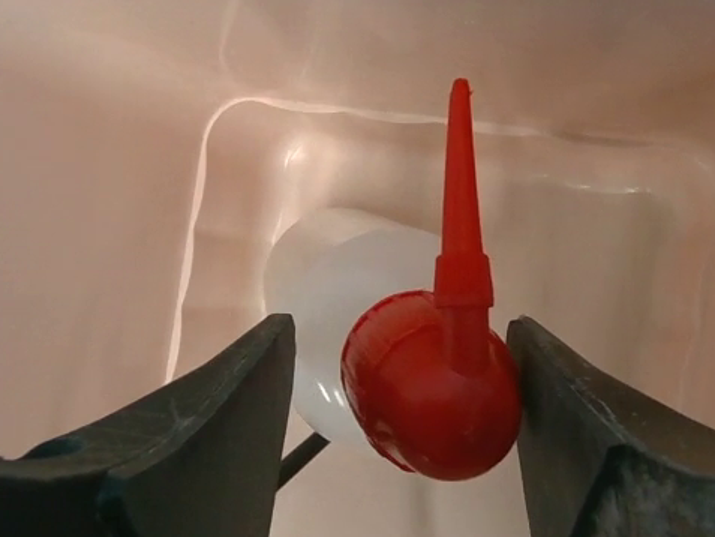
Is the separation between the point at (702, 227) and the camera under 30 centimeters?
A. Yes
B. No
A
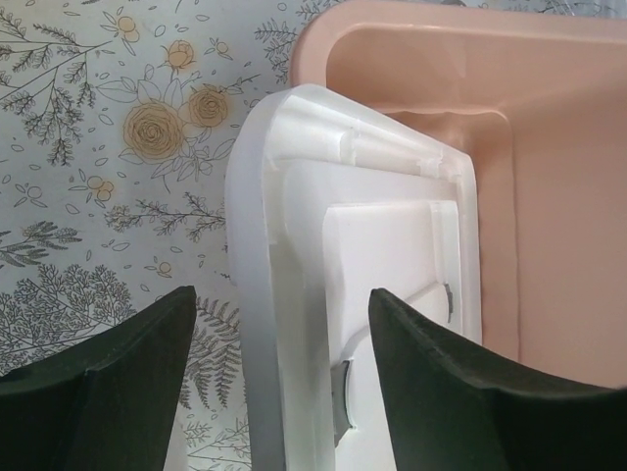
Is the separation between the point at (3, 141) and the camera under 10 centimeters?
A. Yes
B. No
B
